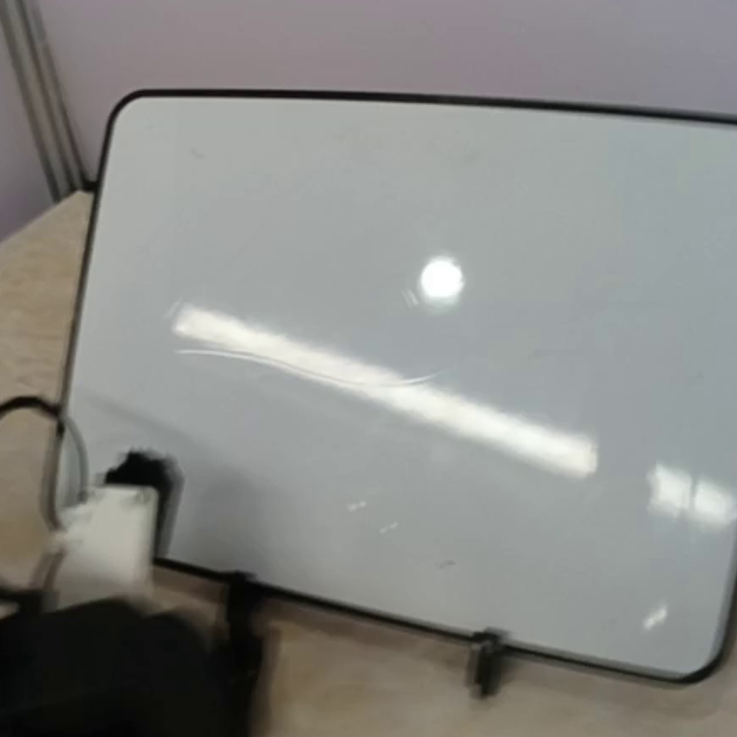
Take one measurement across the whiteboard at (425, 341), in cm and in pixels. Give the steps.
Real span ≈ 29.3 cm
Edge pixels: (383, 614), (463, 101)
Apparent span = √((463 − 383)² + (614 − 101)²) = 519 px
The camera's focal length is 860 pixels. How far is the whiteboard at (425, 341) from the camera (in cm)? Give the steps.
Distance from the camera = focal length × real span / apparent span = 860 × 29.3 / 519 = 48.6 cm
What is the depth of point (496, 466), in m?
0.452
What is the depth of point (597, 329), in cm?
43.7
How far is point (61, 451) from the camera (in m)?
0.558
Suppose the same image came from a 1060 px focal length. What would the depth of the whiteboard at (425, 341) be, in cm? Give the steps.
Distance from the camera = focal length × real span / apparent span = 1060 × 29.3 / 519 = 59.8 cm
